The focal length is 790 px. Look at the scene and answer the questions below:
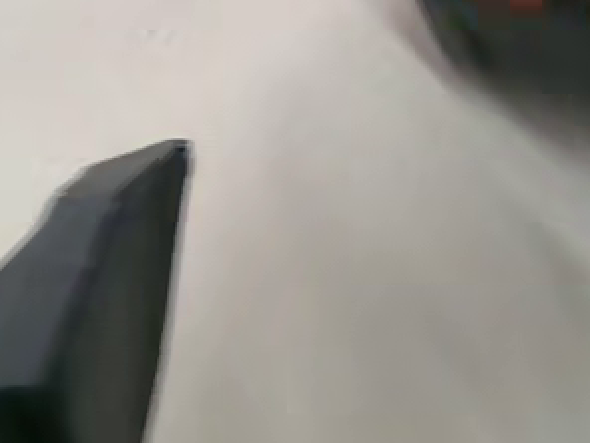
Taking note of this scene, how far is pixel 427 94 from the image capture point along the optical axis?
17.6 centimetres

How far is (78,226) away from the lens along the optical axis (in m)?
0.076

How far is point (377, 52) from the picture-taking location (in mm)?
185

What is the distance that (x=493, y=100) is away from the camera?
6.79 inches

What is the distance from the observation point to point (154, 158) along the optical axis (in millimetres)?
95

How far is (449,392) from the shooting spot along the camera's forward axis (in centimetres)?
13.3
